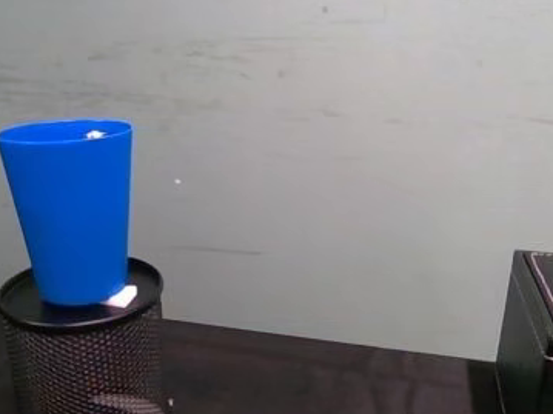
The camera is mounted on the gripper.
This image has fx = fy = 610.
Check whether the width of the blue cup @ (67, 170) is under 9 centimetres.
yes
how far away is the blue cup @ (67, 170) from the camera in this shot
26 centimetres
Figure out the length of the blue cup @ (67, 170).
9 centimetres
